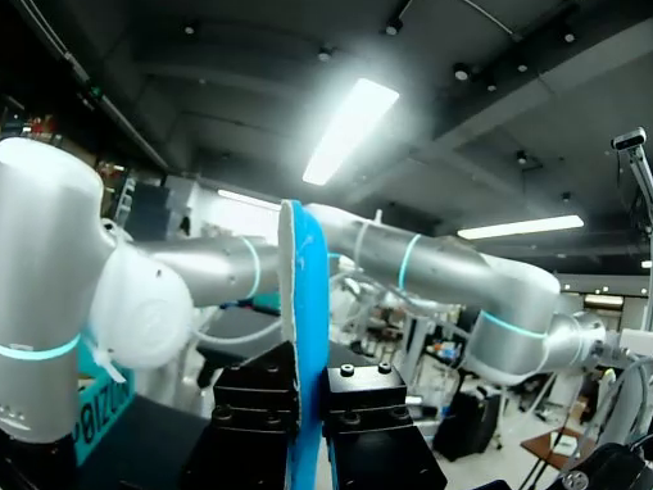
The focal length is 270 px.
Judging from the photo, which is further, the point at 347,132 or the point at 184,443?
the point at 347,132

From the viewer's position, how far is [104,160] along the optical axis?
322.7 cm

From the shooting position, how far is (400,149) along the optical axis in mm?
2883

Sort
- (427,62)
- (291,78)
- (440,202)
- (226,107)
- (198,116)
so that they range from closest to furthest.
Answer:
1. (427,62)
2. (291,78)
3. (226,107)
4. (198,116)
5. (440,202)

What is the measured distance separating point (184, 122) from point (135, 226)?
9.045 ft

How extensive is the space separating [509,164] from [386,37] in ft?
6.913

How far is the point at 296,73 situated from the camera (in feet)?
7.312

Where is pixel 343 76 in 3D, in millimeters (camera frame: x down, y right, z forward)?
(-1550, 176, 2154)

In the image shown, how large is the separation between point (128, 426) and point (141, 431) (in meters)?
0.035

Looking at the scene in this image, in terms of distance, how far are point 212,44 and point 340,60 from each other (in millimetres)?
1278

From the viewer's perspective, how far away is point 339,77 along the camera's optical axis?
218.2 cm

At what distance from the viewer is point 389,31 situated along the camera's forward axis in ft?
4.831

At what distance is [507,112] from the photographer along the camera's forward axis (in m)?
1.509

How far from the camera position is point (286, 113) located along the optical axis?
2.855 metres

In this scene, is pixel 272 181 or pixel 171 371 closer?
pixel 171 371

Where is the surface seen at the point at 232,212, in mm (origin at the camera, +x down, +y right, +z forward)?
(-594, -1686, 4686)

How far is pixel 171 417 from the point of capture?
1.722ft

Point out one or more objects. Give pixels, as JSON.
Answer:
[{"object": "insole", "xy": [304, 302]}]
